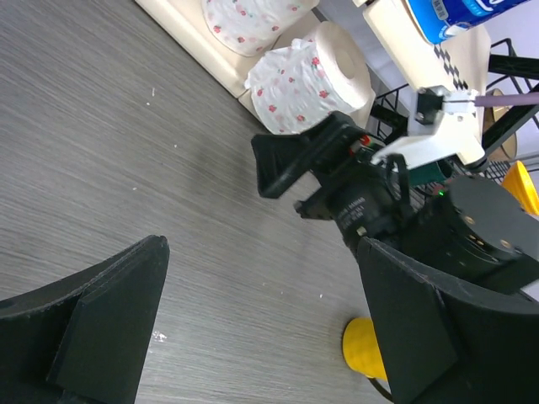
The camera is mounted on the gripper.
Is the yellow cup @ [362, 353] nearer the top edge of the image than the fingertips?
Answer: No.
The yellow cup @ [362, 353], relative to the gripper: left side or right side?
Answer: right
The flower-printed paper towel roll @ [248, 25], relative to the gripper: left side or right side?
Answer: left
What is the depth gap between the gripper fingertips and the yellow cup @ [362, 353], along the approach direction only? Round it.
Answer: Roughly 6 cm ahead of the tips.
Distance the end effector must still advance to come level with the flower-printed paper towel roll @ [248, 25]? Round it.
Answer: 34 cm.
